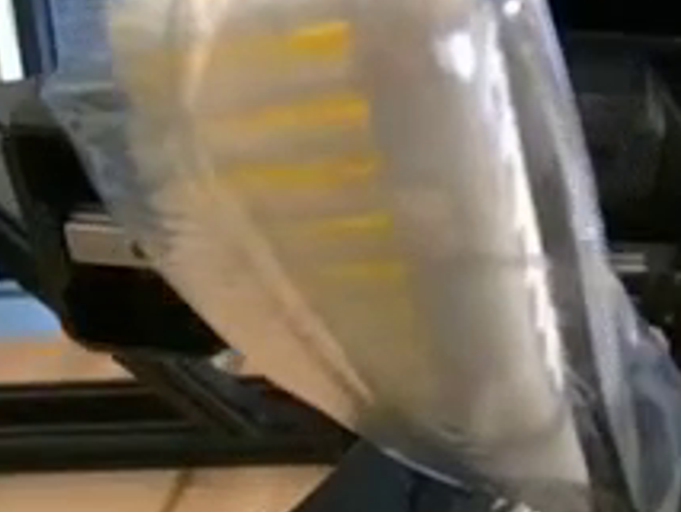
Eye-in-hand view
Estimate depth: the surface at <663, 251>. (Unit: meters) 0.16 m
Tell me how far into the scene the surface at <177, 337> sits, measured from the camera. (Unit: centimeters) 20 cm
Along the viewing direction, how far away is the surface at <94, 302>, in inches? 8 in
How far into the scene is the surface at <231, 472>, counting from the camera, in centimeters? 59 cm
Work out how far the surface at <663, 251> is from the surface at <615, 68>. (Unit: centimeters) 3 cm
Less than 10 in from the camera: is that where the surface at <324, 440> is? No
